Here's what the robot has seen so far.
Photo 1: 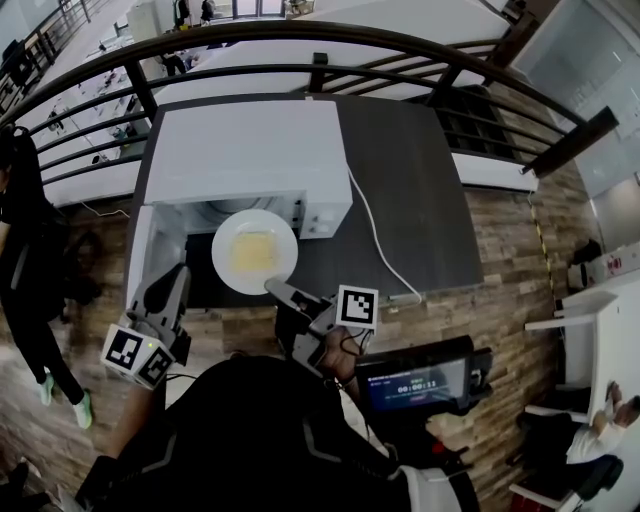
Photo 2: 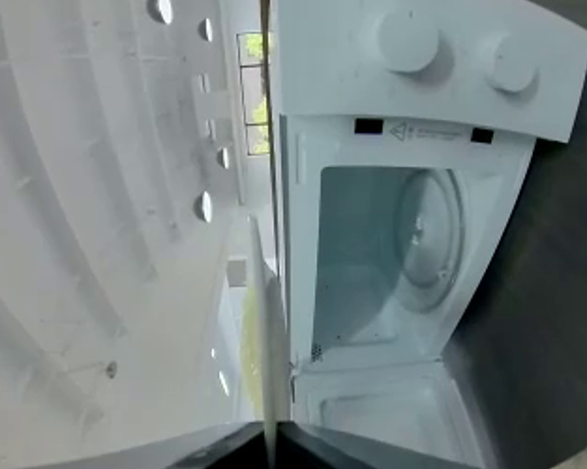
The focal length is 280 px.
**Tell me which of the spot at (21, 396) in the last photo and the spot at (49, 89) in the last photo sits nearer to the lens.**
The spot at (21, 396) in the last photo.

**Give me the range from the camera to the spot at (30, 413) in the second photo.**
About 1.86 metres.

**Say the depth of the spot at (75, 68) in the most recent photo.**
About 3.28 metres.

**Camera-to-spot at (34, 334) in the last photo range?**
About 2.15 metres.

